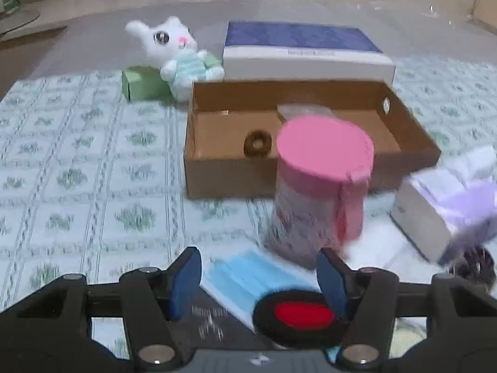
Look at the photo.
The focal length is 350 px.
Q1. Which is closer: the blue face mask, the blue-and-white flat box at x=305, y=54?
A1. the blue face mask

Q2. Which is closer: the green-patterned bedspread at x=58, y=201, the white plush bunny?
A2. the green-patterned bedspread

Q3. Which is closer: the purple tissue pack, the green box at x=143, y=85?
A3. the purple tissue pack

Q4. Which is closer: the open cardboard box at x=221, y=172, the pink-lidded mug?
A4. the pink-lidded mug

